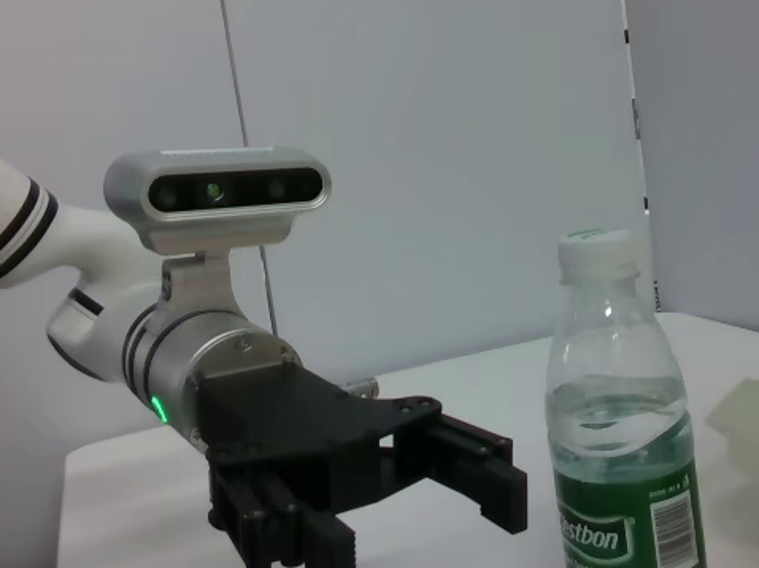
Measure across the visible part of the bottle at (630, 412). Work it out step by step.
Physical span: about 5.7 cm
Opposite edges: (547, 421), (686, 406)
Apparent span = sqrt((686 - 547)^2 + (421 - 406)^2) = 140 px
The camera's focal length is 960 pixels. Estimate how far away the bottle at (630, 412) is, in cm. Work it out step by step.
Distance = focal length * physical span / apparent span = 960 * 5.7 / 140 = 39.1 cm
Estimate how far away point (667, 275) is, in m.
1.024
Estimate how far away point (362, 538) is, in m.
0.552
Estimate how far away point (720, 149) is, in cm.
91.3
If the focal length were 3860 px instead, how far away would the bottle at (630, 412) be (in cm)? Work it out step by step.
Distance = focal length * physical span / apparent span = 3860 * 5.7 / 140 = 157.2 cm
